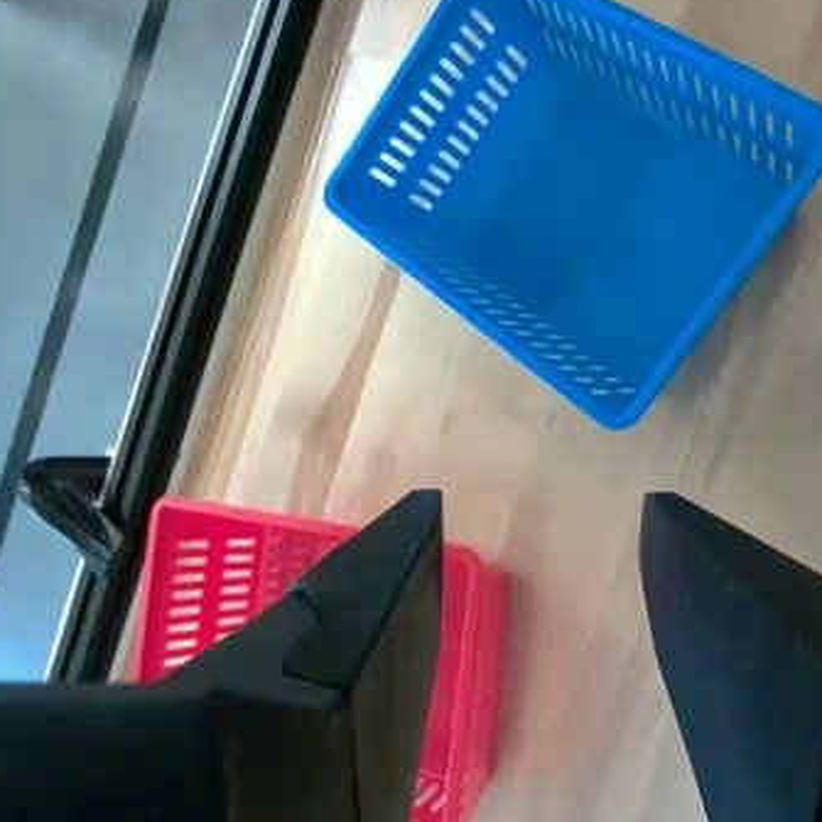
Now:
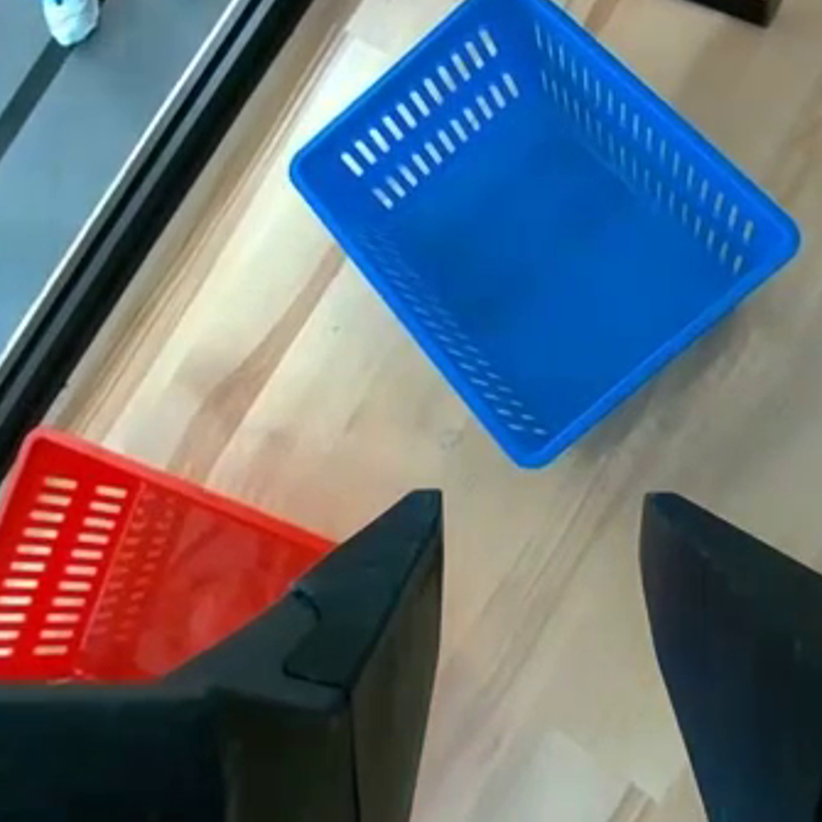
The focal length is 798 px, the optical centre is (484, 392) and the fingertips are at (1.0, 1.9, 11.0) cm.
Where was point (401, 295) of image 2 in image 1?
[458, 291]
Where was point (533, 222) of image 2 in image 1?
[573, 184]
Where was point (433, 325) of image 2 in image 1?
[495, 312]
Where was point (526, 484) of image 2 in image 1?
[625, 444]
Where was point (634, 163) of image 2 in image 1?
[658, 97]
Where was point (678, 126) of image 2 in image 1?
[689, 48]
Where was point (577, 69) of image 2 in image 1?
[577, 22]
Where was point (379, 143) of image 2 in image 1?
[403, 150]
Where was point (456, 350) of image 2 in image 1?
[524, 331]
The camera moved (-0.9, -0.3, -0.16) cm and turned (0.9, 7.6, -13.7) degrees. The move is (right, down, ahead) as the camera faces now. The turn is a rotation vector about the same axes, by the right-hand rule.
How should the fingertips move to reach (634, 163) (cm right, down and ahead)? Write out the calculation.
In image 1: (658, 97)
Lens distortion: small
Corrected for the turn = (658, 97) rotated by (-0.9, -7.6, 13.7) degrees = (611, 154)
Shift in x = 611 - 634 = -23 px
Pixels from centre = 611 - 484 = 127 px
Depth = (focal length * move right - pixels from centre * move ahead) / shift = (798 * (-0.9) - 127 * (-0.16)) / (-23) = (-718.2 - (-20.32)) / (-23) = -697.88 / (-23) = 30.3 cm
Right of the camera = (x - centre x) * depth / focal length = (634 - 484) * 30.3 / 798 = 5.7 cm
Down from the camera = (y - centre y) * depth / focal length = (163 - 392) * 30.3 / 798 = -8.7 cm
Offset = (right, down, depth) - fingertips = (5.7, -8.7, 30.3) - (1.0, 1.9, 11.0) = (4.7, -10.6, 19.3) cm
If I closed now, would that point be between the fingertips? no
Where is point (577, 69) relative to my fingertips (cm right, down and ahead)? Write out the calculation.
In image 1: (577, 22)
Lens distortion: small
Corrected for the turn = (577, 22) rotated by (-0.9, -7.6, 13.7) degrees = (553, 61)
Shift in x = 553 - 577 = -24 px
Pixels from centre = 553 - 484 = 69 px
Depth = (focal length * move right - pixels from centre * move ahead) / shift = (798 * (-0.9) - 69 * (-0.16)) / (-24) = (-718.2 - (-11.04)) / (-24) = -707.16 / (-24) = 29.5 cm
Right of the camera = (x - centre x) * depth / focal length = (577 - 484) * 29.5 / 798 = 3.4 cm
Down from the camera = (y - centre y) * depth / focal length = (69 - 392) * 29.5 / 798 = -11.9 cm
Offset = (right, down, depth) - fingertips = (3.4, -11.9, 29.5) - (1.0, 1.9, 11.0) = (2.4, -13.8, 18.5) cm
If I closed now, would that point be between the fingertips? no
